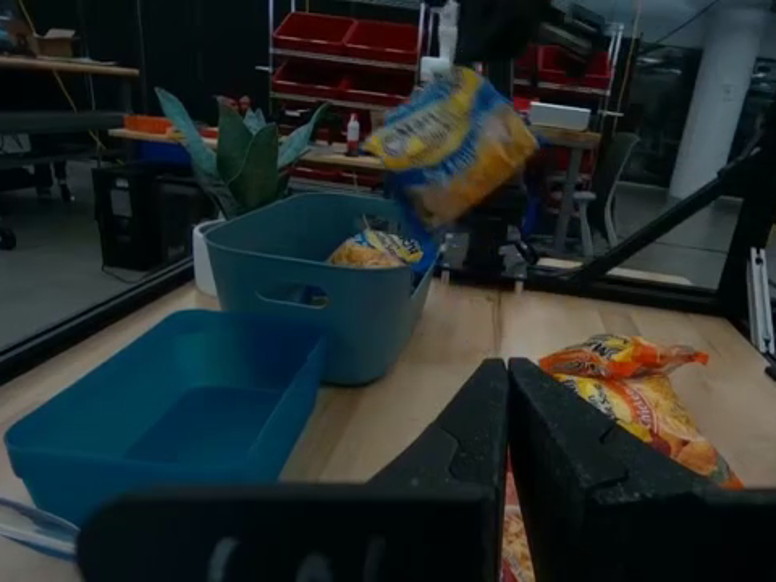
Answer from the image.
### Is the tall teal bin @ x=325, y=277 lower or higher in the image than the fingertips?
In the image, the tall teal bin @ x=325, y=277 appears higher than the fingertips.

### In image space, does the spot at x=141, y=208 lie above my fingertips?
Yes.

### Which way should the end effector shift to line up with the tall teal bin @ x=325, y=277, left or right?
My answer: left.

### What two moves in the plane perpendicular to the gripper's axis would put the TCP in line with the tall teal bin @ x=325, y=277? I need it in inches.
Move the gripper 4.8 inches to the left and 2.9 inches down.

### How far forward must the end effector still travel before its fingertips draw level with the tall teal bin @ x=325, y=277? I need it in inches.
11.8 inches more.

